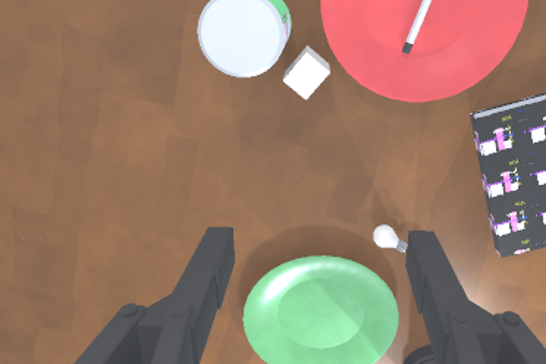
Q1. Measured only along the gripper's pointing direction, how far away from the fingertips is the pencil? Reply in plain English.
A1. About 12.4in along the axis.

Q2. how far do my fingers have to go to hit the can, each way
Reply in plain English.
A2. Move the gripper 2.6in to the left, 2.4in up and 8.4in forward.

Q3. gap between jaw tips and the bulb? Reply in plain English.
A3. About 14.4in from the bulb.

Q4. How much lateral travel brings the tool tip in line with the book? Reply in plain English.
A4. 10.1in to the right, roughly.

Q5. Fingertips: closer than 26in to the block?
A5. yep

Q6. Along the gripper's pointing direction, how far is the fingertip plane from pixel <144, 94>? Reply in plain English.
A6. About 12.6in.

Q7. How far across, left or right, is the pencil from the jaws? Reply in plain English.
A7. Roughly 4.2in to the right for the pencil.

